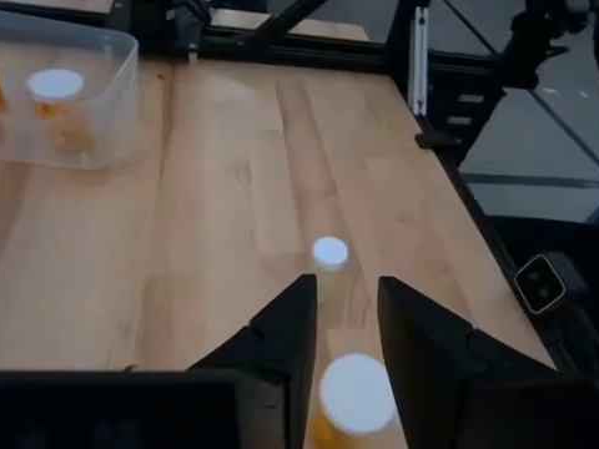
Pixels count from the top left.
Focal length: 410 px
Counting the bottle at (55,85) and the large white cap at (357,399), how many lie further left in the image than the large white cap at (357,399): one or none?
one
To stop the bottle at (55,85) from being pushed sideways into the large white cap at (357,399), which side of the bottle at (55,85) should a stopper go on, right or left, as the camera sees it?
right
If objects were handed over in order from the top of the image to the bottom, which of the large white cap at (357,399) or the bottle at (55,85) would be handed over last?
the large white cap
If pixels are streamed from the bottom row upward, does the bottle at (55,85) arrive before the large white cap at (357,399)?
no
